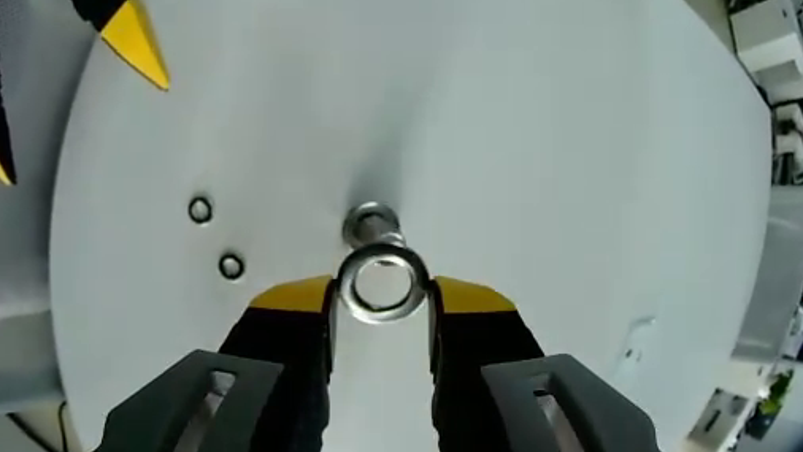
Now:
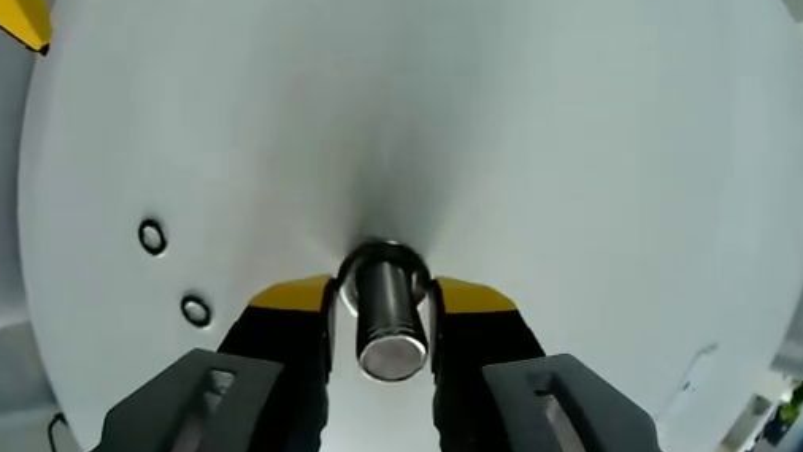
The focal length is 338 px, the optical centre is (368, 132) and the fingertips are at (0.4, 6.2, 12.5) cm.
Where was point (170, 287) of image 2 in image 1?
[211, 250]
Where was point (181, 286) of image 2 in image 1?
[221, 247]
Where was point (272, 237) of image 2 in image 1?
[293, 209]
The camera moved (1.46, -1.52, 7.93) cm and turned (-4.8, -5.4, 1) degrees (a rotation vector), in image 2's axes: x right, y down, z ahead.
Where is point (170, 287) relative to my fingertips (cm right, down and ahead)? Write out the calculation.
Same point in image 1: (211, 250)
Lens distortion: too large to triangulate
Estimated depth ≈ 13.6 cm
Right of the camera ≈ -10.0 cm
Down from the camera ≈ 7.8 cm
Offset = (right, down, depth) - fingertips = (-10.0, 7.8, 13.6) - (0.4, 6.2, 12.5) = (-10.4, 1.6, 1.1) cm
Between the fingers? no
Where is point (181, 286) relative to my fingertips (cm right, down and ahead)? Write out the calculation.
Same point in image 1: (221, 247)
Lens distortion: too large to triangulate
Estimated depth ≈ 13.7 cm
Right of the camera ≈ -9.3 cm
Down from the camera ≈ 7.6 cm
Offset = (right, down, depth) - fingertips = (-9.3, 7.6, 13.7) - (0.4, 6.2, 12.5) = (-9.7, 1.4, 1.2) cm
Between the fingers? no
